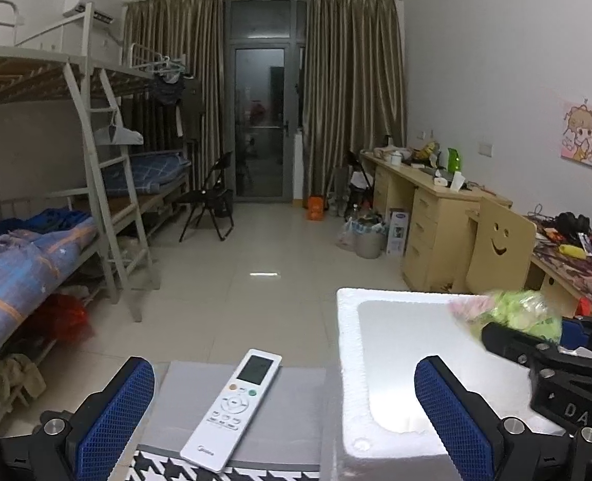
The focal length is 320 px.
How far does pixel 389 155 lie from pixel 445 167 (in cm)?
52.7

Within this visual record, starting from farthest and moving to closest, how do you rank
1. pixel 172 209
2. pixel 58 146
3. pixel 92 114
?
1. pixel 172 209
2. pixel 58 146
3. pixel 92 114

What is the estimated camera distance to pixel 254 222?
3266 millimetres

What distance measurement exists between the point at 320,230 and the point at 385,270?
3.079 feet

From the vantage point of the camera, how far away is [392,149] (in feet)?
9.285

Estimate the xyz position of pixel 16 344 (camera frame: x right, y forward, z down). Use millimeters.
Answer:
(-1378, 1036, 480)

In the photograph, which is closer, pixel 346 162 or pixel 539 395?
pixel 539 395

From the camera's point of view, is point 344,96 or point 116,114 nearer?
point 116,114

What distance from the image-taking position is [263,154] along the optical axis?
3.729 meters

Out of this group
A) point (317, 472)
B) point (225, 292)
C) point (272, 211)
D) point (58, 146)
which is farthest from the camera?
point (272, 211)

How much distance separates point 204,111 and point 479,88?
9.219 ft

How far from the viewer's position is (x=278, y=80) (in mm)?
3414

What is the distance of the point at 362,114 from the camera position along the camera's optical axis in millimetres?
3417

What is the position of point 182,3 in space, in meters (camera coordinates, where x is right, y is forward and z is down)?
(-1.282, 2.780, -2.847)

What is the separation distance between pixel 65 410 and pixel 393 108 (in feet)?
12.927

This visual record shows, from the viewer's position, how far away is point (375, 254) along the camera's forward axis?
2515 mm

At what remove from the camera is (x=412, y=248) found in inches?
80.63

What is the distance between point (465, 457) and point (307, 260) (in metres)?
2.398

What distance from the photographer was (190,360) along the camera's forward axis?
138.9 centimetres

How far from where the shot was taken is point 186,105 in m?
2.888

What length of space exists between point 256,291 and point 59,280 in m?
1.218

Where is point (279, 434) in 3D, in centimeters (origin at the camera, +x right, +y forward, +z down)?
(-1.7, 30.5, 21.6)

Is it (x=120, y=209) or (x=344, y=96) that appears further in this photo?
(x=344, y=96)
